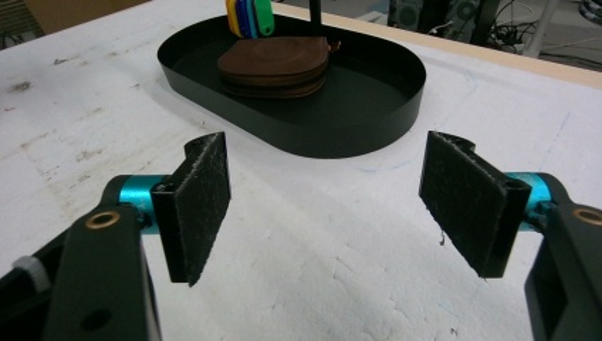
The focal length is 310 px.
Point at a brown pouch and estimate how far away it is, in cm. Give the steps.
Position in the image: (273, 67)
Edges: (217, 67), (325, 67)
Span in pixels = 325 - 217 = 108 px
Real span: about 10.2 cm
Depth = focal length * real span / span in pixels = 310 * 10.2 / 108 = 29.3 cm
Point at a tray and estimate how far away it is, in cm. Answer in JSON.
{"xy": [371, 110], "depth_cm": 26.7}
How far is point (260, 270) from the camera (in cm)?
17.1
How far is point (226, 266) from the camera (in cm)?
17.5
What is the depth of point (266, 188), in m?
0.21
